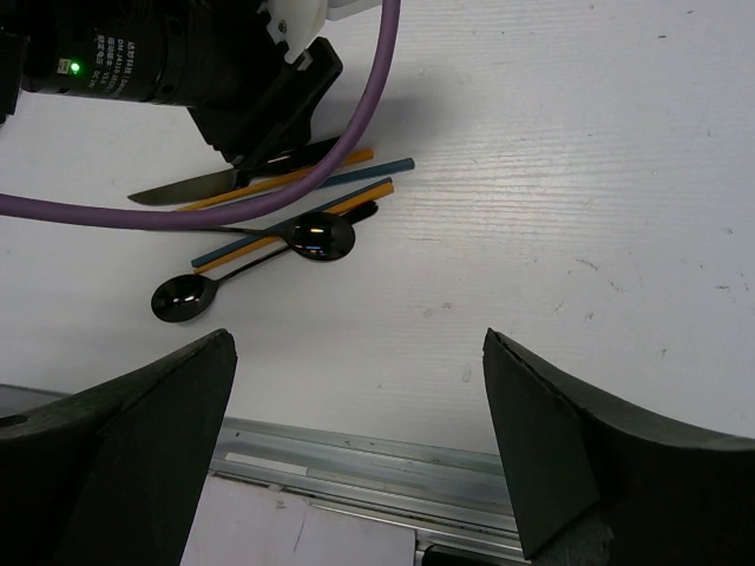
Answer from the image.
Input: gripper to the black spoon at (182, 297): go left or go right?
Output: left
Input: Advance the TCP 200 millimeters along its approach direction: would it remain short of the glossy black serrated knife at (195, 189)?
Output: yes
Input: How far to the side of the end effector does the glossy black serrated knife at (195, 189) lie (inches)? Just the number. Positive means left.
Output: 6.1
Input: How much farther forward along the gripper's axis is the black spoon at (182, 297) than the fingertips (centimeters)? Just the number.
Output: 15.6
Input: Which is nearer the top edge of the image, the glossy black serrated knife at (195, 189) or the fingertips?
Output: the glossy black serrated knife at (195, 189)
